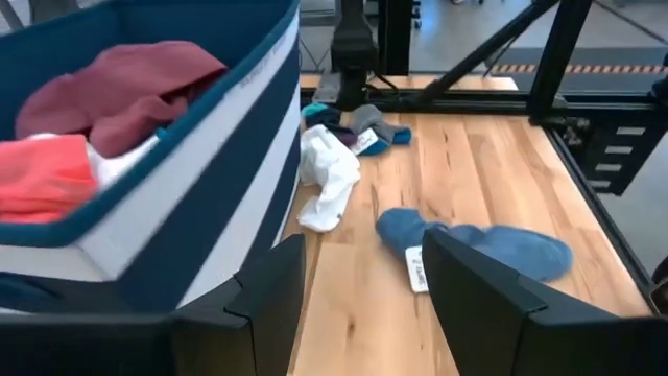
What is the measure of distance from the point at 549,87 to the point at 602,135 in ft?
0.508

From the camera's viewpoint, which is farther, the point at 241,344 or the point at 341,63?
the point at 341,63

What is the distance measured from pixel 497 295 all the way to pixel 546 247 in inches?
15.79

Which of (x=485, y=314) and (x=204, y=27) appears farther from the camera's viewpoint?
(x=204, y=27)

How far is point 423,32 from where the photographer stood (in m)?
3.217

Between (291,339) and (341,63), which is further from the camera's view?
(341,63)

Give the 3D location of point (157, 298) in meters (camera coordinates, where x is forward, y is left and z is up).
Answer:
(0.186, 0.099, -0.059)

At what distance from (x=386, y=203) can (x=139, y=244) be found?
37.3 cm

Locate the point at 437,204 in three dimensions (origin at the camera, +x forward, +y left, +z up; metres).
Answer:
(0.489, -0.146, -0.018)

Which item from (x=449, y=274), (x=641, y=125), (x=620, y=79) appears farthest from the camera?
(x=620, y=79)

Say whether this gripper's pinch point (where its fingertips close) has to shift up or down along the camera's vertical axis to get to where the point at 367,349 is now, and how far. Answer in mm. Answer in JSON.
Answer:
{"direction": "down", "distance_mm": 137}

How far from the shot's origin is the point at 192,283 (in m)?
0.222

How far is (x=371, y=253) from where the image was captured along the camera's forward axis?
1.401 feet

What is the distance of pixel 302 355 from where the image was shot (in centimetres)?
33.2

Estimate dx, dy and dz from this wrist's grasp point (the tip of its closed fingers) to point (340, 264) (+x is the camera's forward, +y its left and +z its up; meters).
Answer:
(0.305, 0.005, -0.070)

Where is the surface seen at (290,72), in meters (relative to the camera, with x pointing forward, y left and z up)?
(0.384, 0.052, 0.135)

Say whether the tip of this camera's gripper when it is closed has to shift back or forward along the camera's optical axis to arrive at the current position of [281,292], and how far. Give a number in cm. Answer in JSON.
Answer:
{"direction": "back", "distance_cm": 3.3}

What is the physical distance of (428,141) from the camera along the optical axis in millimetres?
612

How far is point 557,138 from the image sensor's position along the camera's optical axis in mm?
599

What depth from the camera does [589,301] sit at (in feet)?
1.193

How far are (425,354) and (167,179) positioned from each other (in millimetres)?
286

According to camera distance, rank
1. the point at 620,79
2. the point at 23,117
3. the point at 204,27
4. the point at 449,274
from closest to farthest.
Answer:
the point at 449,274 → the point at 23,117 → the point at 204,27 → the point at 620,79

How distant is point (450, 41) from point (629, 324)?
11.134 ft

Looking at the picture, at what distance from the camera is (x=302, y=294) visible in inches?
4.00

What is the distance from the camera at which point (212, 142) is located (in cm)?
21.4

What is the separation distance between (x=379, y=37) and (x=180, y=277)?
999 millimetres

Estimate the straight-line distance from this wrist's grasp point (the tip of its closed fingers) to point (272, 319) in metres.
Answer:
0.046
